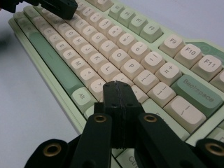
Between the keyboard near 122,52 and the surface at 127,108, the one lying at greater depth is the keyboard near 122,52.
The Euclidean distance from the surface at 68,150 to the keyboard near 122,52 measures 0.12 m.
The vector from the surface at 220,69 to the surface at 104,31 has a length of 0.12 m.
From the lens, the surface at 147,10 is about 0.24 m away.
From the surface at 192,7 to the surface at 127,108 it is 0.23 m.
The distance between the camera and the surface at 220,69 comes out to 0.13 m.
